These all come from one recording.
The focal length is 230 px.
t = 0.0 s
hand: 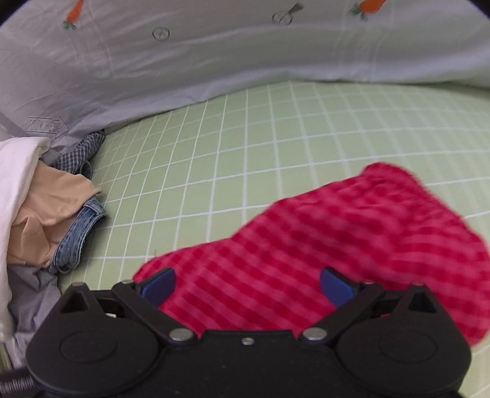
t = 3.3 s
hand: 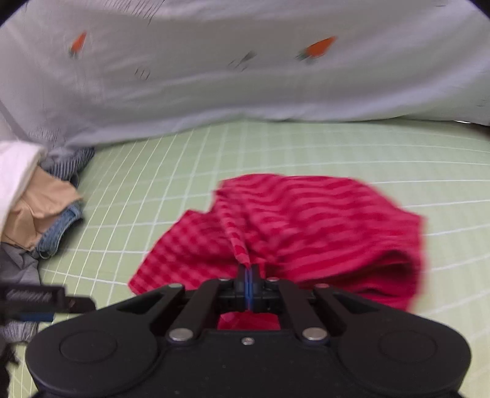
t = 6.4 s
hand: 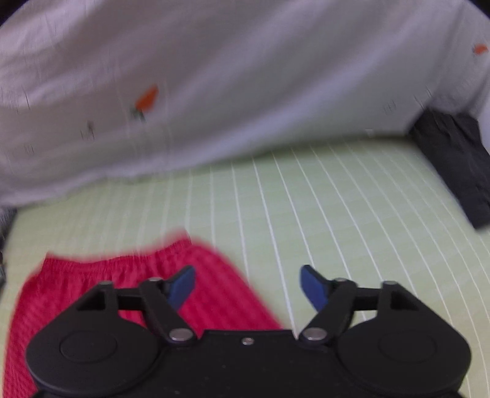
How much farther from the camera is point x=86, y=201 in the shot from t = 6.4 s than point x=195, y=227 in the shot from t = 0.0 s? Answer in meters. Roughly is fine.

0.15m

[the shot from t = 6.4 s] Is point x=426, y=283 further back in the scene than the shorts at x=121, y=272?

no

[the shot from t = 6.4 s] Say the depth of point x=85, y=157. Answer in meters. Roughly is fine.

around 0.37m

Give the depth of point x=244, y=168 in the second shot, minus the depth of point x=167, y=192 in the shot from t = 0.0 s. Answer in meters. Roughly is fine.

0.06m

